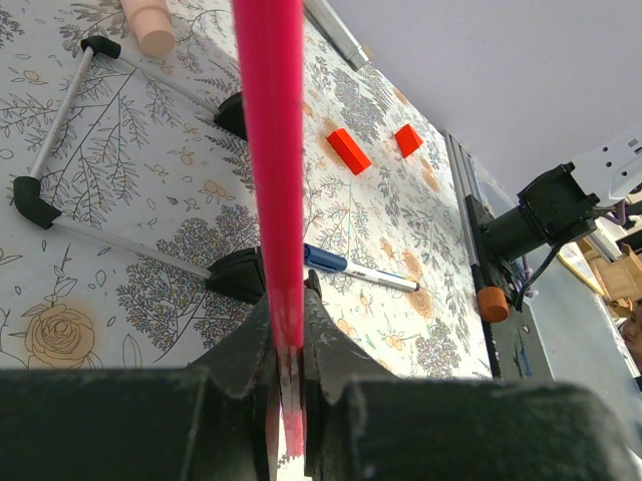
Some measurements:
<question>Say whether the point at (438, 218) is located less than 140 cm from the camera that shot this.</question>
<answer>yes</answer>
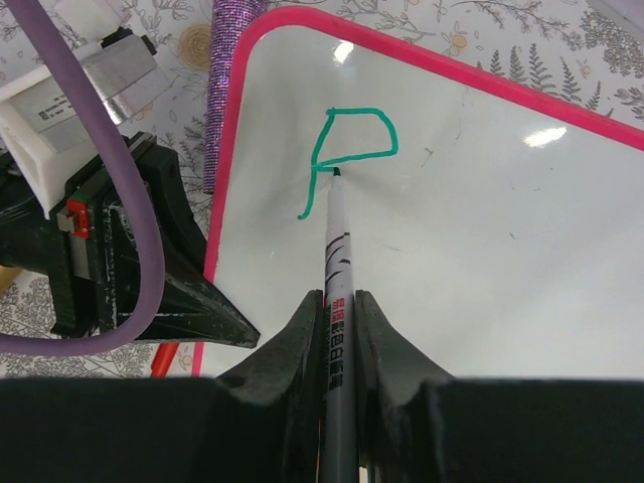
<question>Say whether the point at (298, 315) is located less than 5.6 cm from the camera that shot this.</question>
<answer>no</answer>
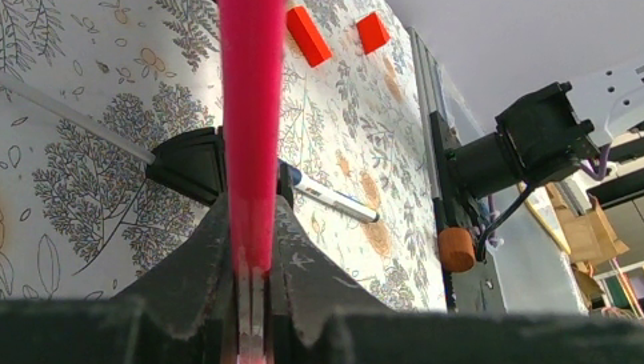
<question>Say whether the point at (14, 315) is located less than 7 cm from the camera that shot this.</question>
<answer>yes</answer>
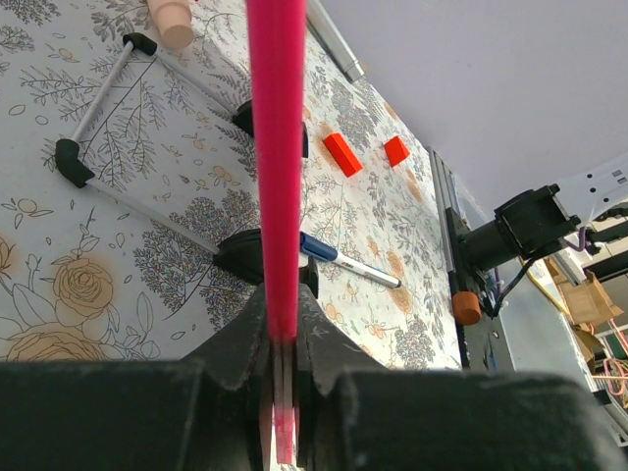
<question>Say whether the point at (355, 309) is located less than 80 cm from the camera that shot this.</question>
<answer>yes</answer>
